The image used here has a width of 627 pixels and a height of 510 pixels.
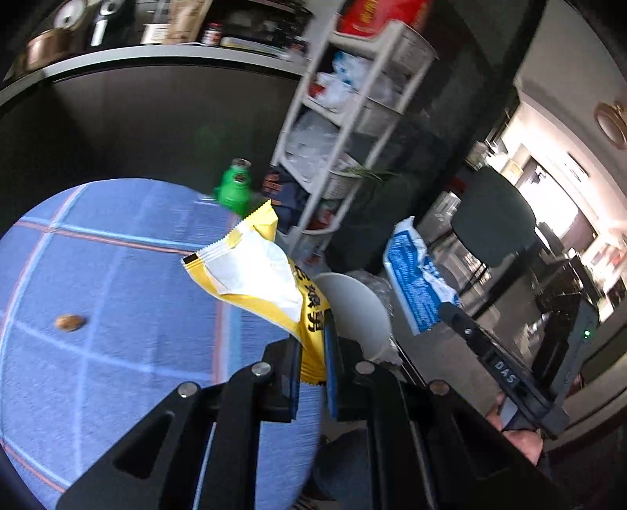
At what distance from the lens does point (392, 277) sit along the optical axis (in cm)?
25.5

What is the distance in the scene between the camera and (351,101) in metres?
0.631

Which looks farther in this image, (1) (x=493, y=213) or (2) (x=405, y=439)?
(1) (x=493, y=213)

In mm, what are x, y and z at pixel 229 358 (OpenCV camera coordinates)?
(-87, 100, 223)

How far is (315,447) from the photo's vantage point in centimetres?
18.7

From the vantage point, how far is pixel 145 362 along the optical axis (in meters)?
0.180

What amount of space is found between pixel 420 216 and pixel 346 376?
87.7 centimetres

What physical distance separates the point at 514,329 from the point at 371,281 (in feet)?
6.576

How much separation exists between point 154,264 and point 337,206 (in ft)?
2.991

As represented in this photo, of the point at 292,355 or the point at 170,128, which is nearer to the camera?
the point at 292,355

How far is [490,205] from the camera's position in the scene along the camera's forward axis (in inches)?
40.80

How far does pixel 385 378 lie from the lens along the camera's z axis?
0.245ft

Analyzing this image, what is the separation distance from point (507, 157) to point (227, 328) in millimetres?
5235

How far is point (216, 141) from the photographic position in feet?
3.174

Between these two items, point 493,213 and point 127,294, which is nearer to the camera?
point 127,294

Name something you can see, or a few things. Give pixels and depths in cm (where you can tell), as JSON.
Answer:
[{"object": "small brown scrap", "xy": [69, 323]}, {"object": "blue wrapper", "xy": [415, 283], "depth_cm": 23.7}, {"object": "dark chair", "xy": [494, 216], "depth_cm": 103.8}, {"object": "round blue table", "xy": [118, 298], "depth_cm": 20.5}]

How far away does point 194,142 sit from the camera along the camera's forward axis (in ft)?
2.970

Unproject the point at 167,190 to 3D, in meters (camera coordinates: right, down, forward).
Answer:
(-0.250, -0.119, 0.344)
